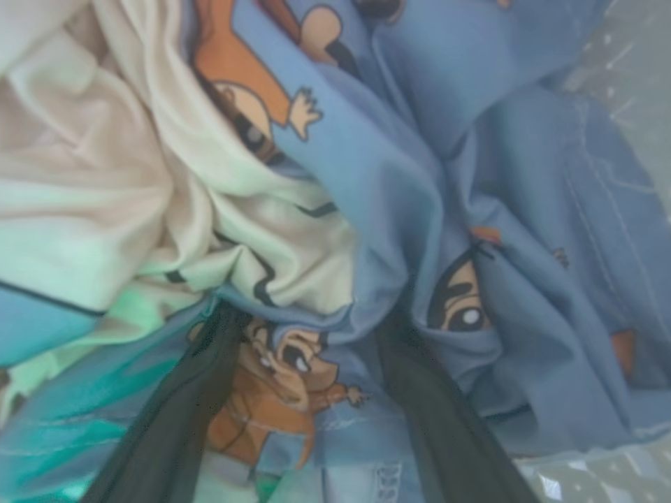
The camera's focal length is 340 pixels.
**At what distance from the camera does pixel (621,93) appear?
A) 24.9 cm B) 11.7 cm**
B

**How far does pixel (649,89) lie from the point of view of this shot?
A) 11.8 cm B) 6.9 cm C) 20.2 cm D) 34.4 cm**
A

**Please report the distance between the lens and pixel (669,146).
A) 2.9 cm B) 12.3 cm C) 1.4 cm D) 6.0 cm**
B

